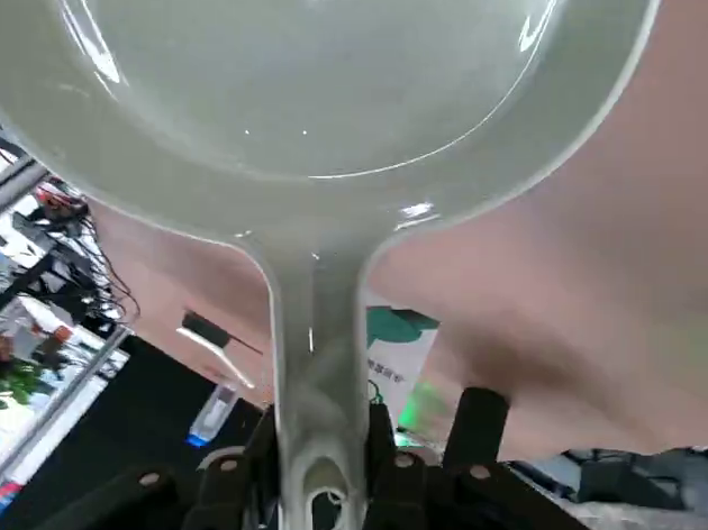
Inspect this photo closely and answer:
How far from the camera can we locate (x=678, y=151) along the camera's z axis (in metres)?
0.373

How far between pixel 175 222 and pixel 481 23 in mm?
136

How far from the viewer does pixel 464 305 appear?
0.675 m

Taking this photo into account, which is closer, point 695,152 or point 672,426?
point 695,152

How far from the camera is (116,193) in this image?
5.21 inches

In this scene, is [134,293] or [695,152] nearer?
[695,152]

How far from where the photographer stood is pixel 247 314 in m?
1.089

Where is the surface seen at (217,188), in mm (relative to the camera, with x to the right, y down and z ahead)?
(-52, -29, 164)

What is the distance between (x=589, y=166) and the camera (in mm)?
419

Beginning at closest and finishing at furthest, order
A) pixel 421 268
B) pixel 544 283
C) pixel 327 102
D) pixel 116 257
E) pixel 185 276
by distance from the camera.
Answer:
1. pixel 327 102
2. pixel 544 283
3. pixel 421 268
4. pixel 185 276
5. pixel 116 257

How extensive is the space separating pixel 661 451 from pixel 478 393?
12.49 inches

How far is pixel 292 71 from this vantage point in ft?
0.583

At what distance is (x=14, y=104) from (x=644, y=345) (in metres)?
0.672

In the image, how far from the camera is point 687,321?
508mm

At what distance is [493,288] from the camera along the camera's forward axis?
61.3 centimetres

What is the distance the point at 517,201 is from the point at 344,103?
0.359 m

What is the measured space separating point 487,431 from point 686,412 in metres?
0.311

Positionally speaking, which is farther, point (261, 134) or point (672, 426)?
point (672, 426)

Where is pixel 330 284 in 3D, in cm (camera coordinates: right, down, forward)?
(-0.7, 0.6, 13.5)

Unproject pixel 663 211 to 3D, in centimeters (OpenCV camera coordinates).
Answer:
(30.1, -5.2, 42.0)

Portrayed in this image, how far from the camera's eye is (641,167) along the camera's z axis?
39.8 cm

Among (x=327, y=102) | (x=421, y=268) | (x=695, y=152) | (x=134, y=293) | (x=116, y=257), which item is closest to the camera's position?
(x=327, y=102)

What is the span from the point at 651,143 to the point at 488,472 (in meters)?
0.392
